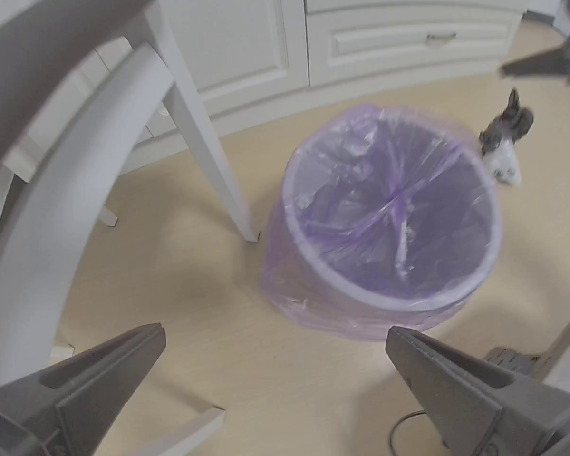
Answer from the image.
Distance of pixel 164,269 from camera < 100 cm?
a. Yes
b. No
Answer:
a.
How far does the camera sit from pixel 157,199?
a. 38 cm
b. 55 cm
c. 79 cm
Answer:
b.
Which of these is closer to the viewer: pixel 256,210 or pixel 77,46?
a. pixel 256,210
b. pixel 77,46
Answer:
b.
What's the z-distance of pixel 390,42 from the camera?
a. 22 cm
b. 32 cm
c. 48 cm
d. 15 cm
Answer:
c.
